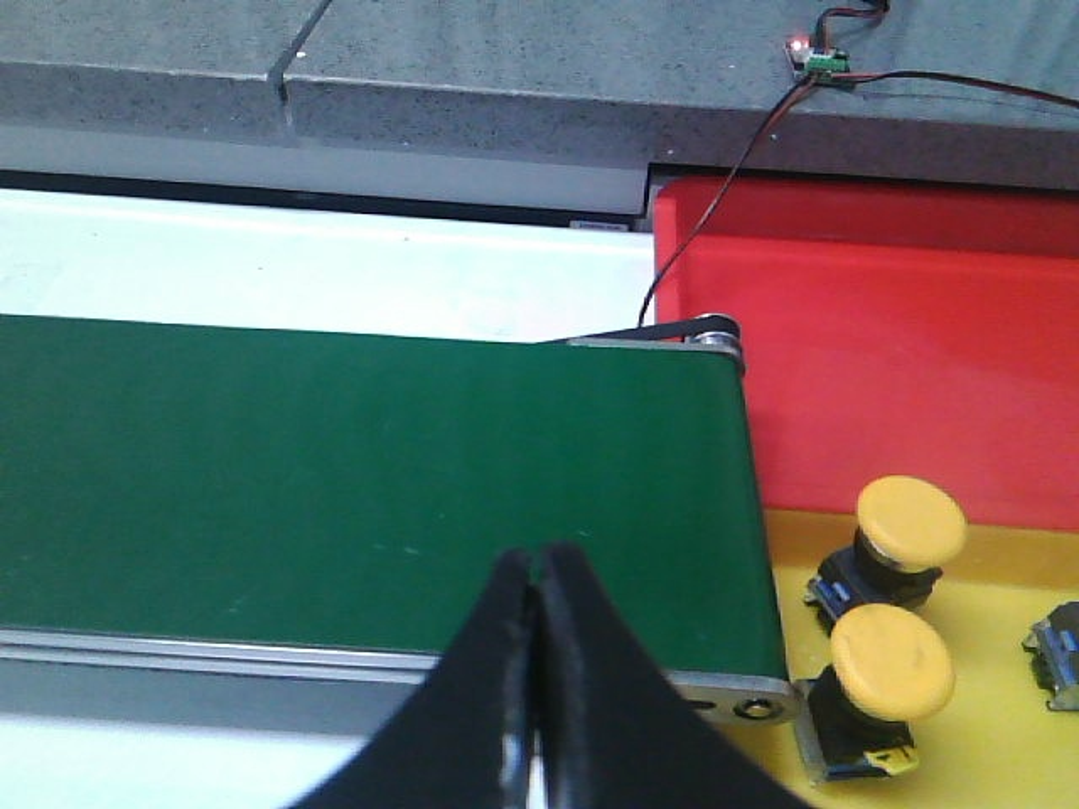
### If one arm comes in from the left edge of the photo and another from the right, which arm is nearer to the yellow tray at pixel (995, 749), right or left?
right

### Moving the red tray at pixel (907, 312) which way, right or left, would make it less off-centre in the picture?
left

